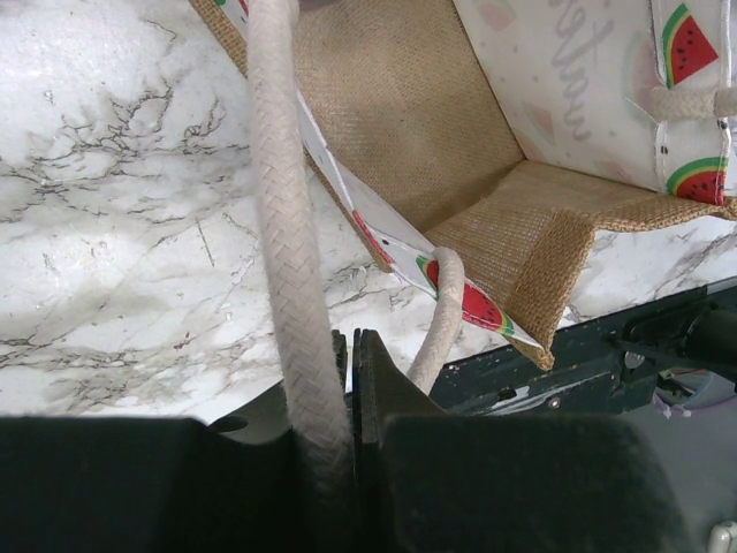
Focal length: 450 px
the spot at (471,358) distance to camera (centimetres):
38.2
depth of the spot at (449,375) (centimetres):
38.0
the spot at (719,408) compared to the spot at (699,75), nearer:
spot at (699,75)
